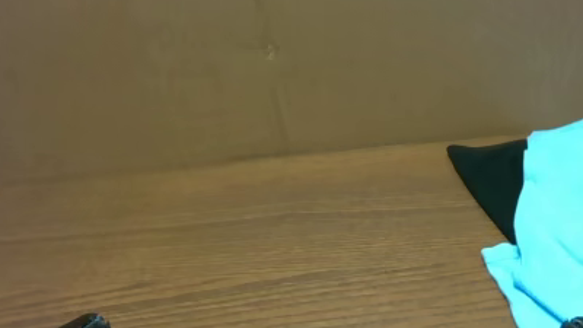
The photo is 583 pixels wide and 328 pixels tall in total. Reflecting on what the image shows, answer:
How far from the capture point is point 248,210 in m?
0.531

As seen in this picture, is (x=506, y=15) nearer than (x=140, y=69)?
Yes

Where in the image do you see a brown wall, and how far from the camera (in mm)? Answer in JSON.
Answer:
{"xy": [309, 25], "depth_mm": 573}

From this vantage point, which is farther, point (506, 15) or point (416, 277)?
point (506, 15)

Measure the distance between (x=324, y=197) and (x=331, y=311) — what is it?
181 mm

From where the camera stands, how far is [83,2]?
0.584 metres

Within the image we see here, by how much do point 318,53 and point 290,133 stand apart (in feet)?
0.380

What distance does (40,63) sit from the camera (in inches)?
24.73

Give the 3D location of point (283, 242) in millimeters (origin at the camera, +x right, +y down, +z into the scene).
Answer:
(-6, 76, 461)

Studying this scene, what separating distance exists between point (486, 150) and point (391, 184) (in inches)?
5.25

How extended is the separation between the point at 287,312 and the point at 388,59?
0.348 meters

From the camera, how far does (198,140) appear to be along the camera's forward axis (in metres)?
0.659

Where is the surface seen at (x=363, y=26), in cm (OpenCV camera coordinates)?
(8.8, -16.5, 56.7)

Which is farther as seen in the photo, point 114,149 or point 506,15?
point 114,149

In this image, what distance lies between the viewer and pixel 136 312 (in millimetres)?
404

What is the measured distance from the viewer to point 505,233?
1.339 feet

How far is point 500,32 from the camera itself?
0.552 metres

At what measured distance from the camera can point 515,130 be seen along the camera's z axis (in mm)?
606
